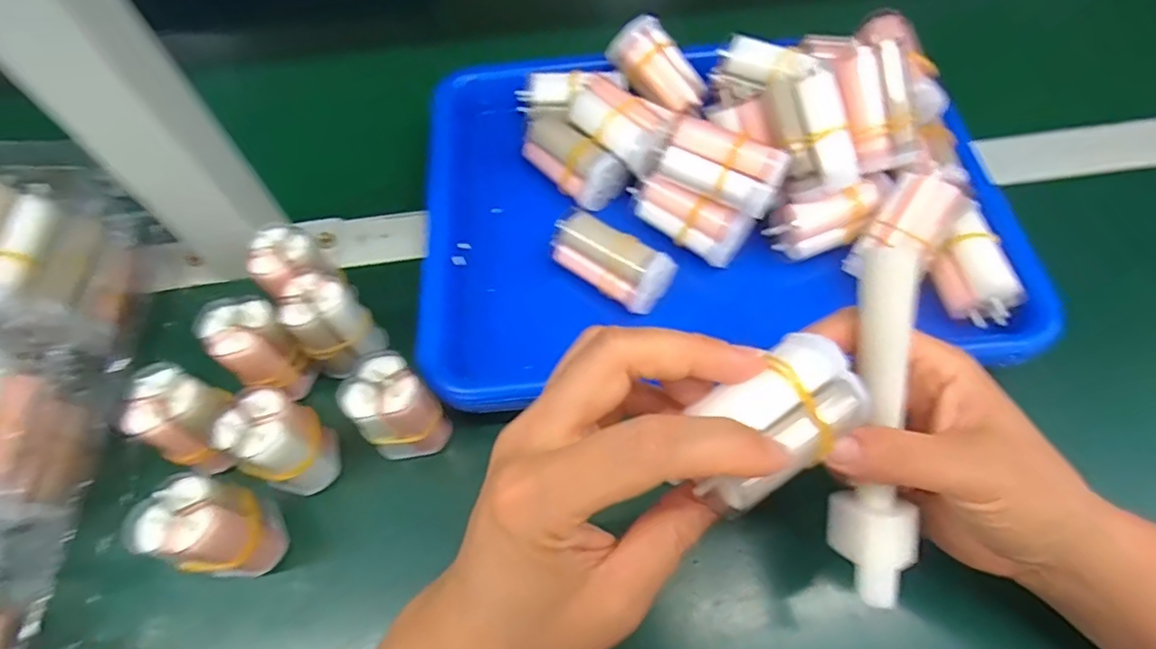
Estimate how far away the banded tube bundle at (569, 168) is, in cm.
36.8
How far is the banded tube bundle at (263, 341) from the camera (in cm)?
31.8
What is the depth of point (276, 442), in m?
0.275
